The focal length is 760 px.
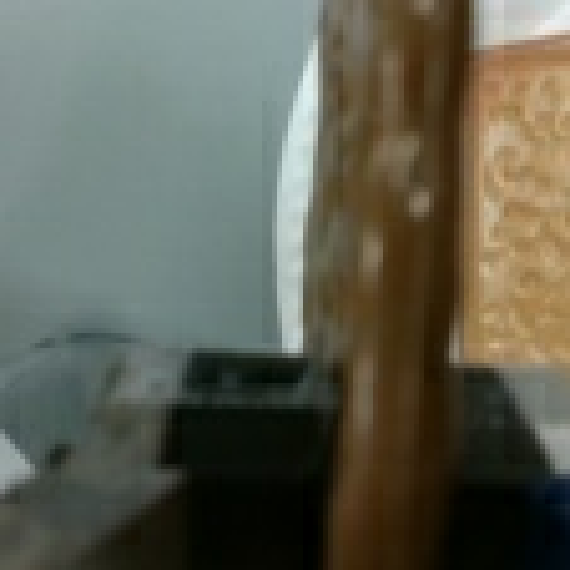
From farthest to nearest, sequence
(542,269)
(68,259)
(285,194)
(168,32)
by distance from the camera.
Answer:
(68,259) > (168,32) > (285,194) > (542,269)

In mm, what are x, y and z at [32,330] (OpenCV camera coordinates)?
(-102, 19, 313)

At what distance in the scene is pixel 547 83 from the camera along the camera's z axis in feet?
0.537

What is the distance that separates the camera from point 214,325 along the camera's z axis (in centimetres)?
26.2

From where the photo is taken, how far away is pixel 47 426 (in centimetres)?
21.9

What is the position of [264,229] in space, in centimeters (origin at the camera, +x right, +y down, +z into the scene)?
(-0.6, -1.8, 24.6)

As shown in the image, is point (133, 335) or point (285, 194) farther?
point (133, 335)

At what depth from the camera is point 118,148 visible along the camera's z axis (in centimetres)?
27.2

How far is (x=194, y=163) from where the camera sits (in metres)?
0.257

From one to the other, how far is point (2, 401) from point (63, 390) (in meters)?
0.026

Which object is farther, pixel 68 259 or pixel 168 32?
pixel 68 259

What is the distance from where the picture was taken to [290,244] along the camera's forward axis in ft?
0.693

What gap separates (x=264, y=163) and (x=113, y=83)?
65 mm

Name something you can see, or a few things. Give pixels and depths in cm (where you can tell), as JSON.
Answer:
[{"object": "patty", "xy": [390, 269]}, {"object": "textured toast", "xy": [527, 209], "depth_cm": 16.9}]

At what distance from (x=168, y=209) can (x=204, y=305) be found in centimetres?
3.5

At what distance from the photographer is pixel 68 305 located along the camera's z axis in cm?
30.0

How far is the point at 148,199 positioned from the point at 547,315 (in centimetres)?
15.1

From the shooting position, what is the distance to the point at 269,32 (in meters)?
0.233
